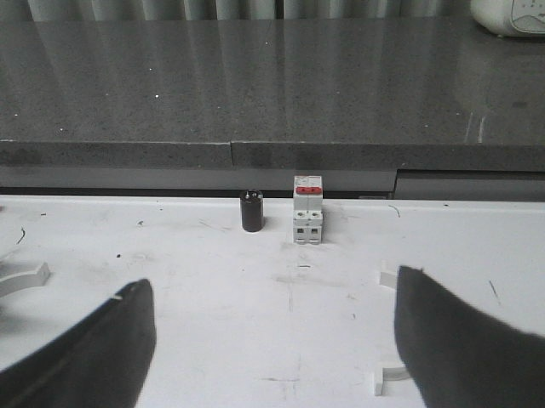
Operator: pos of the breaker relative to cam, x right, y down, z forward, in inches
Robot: (1.8, -0.4, 20.0)
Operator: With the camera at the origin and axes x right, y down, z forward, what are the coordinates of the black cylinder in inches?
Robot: (-0.9, 0.2, 20.8)
